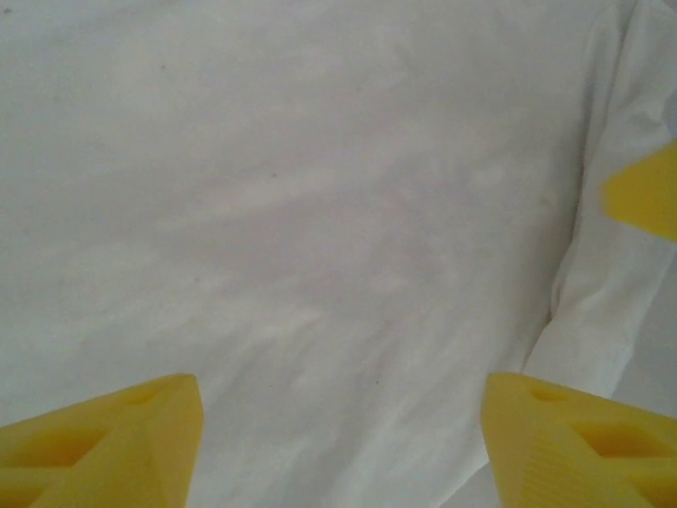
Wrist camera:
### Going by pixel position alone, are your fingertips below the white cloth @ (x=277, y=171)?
Yes.

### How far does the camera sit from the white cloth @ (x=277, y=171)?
Its depth is about 8.2 inches.

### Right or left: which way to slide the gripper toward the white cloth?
left

